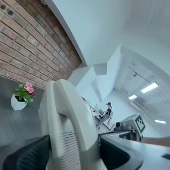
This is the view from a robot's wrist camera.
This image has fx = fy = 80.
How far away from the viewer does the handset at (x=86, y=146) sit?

7.7 cm

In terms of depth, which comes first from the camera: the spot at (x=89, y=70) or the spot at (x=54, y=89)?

the spot at (x=54, y=89)

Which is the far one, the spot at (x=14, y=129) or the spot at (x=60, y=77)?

the spot at (x=60, y=77)

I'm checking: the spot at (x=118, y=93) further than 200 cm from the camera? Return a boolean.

true

